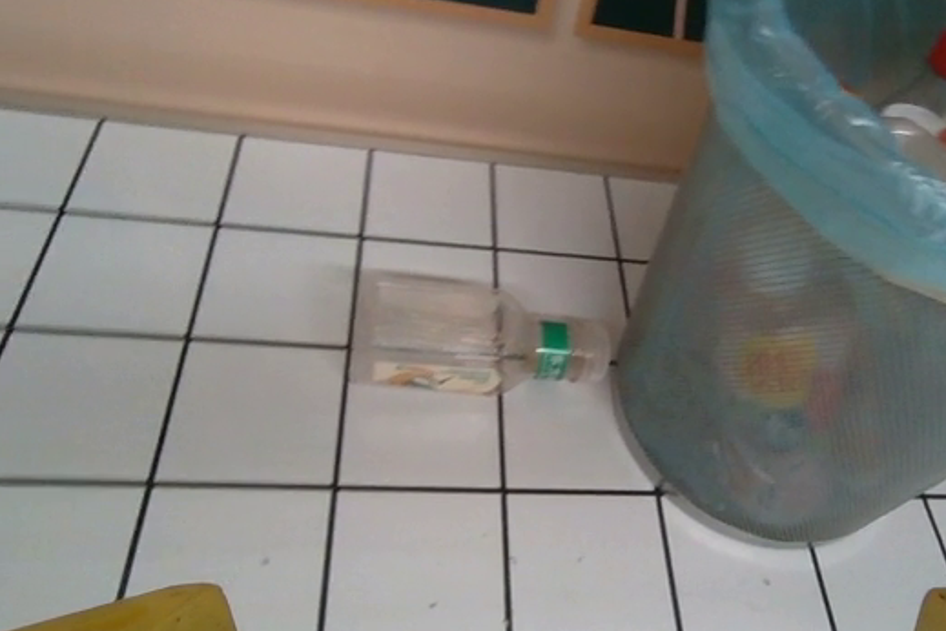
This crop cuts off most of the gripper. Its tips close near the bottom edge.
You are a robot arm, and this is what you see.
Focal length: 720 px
(1) Camera distance of the bin at (841,393)? Reply in plain English.
Solution: Relative to the camera, the bin at (841,393) sits at a depth of 32 centimeters.
(2) How far should you strafe to line up with the bin at (841,393)? Reply in plain English.
Solution: The lateral move that lines the hand up with the bin at (841,393) is 12 centimeters right.
